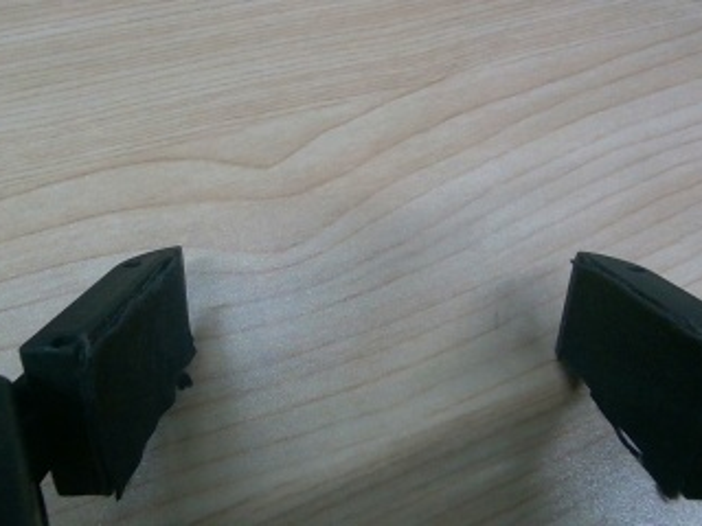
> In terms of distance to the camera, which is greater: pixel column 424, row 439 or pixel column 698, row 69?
pixel column 698, row 69
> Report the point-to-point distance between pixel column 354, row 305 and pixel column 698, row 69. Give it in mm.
167
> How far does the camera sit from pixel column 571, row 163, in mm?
165
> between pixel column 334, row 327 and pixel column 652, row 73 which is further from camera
pixel column 652, row 73
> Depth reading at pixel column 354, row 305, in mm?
138
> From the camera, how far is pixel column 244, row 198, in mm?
148
